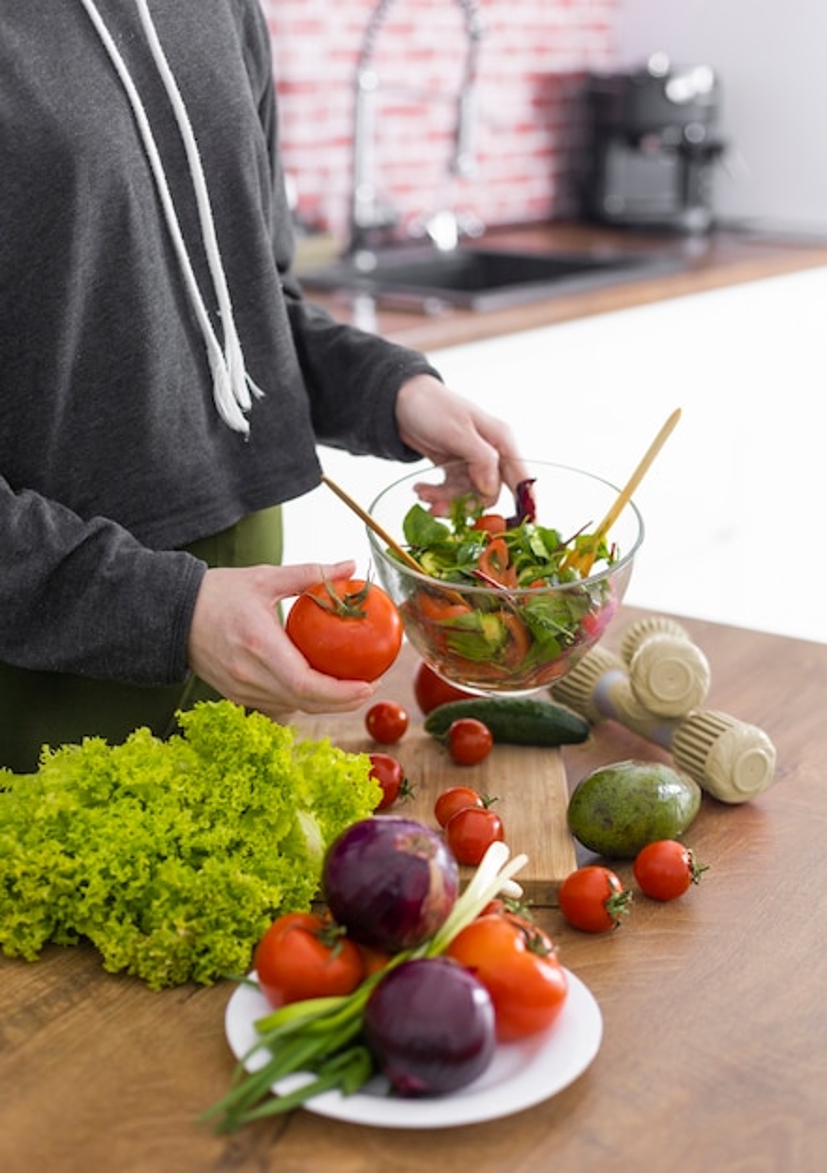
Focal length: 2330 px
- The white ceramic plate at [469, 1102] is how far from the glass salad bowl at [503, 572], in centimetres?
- Estimated: 44.7 centimetres.
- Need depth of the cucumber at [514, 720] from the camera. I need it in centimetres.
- 186.4 centimetres, roughly.
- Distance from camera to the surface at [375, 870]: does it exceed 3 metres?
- No
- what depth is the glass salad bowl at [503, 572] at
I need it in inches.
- The glass salad bowl at [503, 572] sits about 66.7 inches away.
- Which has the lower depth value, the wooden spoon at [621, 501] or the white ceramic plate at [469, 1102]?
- It's the white ceramic plate.
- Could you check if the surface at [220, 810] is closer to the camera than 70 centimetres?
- No
